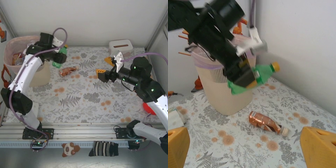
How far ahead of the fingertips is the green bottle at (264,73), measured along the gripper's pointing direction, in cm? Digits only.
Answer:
29.5
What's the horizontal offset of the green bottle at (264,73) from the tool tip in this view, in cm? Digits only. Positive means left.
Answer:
-5.6
